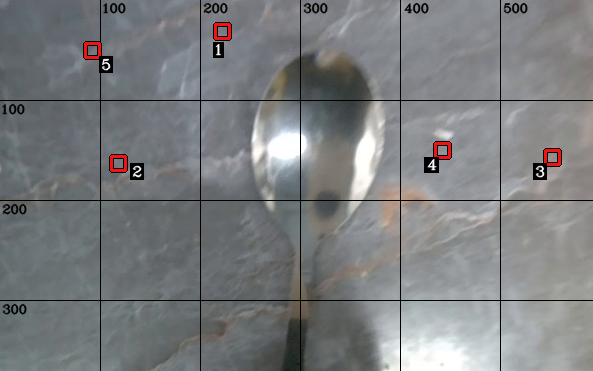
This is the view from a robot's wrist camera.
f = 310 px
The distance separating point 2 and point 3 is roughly 14.2cm.
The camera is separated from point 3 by 10.3cm.
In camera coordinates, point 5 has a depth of 10.0cm.
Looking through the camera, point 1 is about 10.1cm away.
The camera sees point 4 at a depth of 10.2cm.
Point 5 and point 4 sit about 11.2cm from each other.
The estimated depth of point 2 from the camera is 9.8cm.
